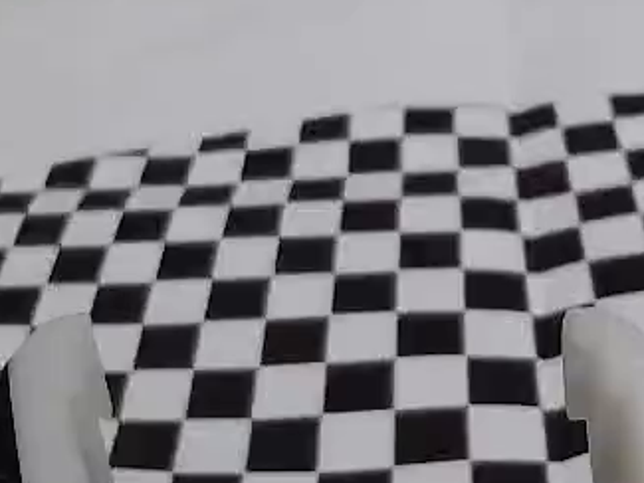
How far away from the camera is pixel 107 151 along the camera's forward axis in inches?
16.89

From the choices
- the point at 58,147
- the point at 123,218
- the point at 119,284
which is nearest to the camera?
the point at 119,284

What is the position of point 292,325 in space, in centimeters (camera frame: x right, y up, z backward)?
(-0.9, -2.6, -32.9)

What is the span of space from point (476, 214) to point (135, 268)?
0.12 metres

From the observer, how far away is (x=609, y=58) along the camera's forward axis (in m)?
0.44

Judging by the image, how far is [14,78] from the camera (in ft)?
1.62

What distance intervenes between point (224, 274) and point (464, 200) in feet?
0.28

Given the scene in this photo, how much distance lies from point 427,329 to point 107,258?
0.386ft

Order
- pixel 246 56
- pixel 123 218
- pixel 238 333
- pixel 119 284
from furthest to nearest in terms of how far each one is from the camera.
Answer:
pixel 246 56 > pixel 123 218 > pixel 119 284 > pixel 238 333

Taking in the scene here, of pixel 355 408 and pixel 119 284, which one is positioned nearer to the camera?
pixel 355 408

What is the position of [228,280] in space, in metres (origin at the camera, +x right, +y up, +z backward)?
(-0.030, -0.013, -0.350)

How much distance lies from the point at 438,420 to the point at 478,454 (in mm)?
17

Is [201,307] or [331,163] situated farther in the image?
[331,163]

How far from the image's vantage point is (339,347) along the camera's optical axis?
318 mm

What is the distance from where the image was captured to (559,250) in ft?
1.13

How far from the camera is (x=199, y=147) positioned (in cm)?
42.3

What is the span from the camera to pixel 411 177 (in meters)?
0.39

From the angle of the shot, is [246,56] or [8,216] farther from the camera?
[246,56]

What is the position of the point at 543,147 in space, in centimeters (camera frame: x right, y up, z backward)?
(8.2, 3.5, -39.5)

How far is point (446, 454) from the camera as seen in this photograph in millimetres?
279

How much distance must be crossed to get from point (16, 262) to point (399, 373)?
5.95 inches

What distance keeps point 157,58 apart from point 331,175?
0.14 metres

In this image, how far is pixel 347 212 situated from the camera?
0.37 metres
